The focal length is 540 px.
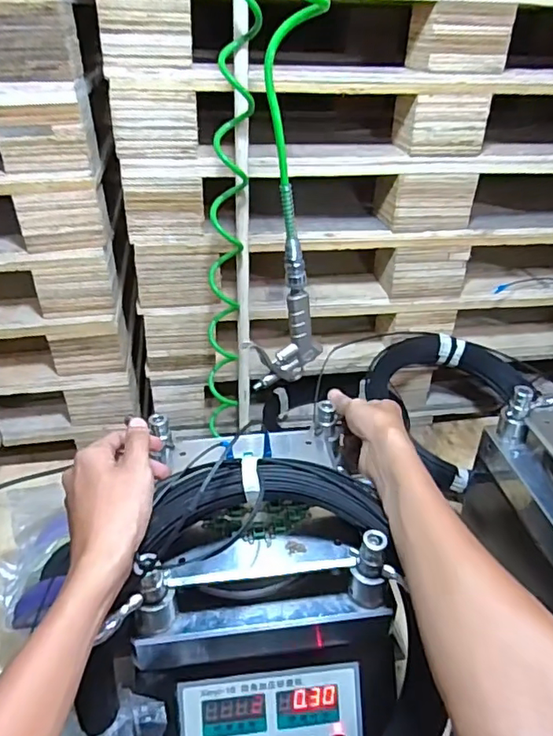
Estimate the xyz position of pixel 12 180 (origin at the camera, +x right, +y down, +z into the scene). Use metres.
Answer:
(-0.390, -0.277, 0.795)

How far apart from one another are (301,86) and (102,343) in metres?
0.530

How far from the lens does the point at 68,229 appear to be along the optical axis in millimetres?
848

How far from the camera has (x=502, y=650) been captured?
11.86 inches

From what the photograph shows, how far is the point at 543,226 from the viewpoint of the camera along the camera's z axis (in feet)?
3.155

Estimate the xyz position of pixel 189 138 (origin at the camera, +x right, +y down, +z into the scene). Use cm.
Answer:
(-12.7, -33.7, 79.3)

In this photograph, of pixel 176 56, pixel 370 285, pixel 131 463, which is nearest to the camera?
pixel 131 463

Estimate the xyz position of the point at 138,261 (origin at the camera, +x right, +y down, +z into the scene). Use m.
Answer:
(-0.226, -0.174, 0.880)

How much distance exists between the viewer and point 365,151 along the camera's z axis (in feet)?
2.889

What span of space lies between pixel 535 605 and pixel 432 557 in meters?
0.067

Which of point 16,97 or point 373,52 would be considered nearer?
point 16,97

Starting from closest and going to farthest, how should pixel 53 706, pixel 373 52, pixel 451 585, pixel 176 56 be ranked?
pixel 53 706 → pixel 451 585 → pixel 176 56 → pixel 373 52

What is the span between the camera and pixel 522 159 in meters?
0.859

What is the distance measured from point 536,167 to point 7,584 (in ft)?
3.129

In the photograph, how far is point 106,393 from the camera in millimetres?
1028

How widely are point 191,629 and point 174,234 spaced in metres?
0.616

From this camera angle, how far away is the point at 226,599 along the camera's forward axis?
1.462ft

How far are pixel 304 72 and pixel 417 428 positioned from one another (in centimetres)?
62.2

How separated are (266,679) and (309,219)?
69.8 cm

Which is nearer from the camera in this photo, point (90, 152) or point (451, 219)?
point (90, 152)

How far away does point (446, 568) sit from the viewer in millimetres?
352

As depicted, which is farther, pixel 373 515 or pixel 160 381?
pixel 160 381

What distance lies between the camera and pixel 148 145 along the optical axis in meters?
0.789
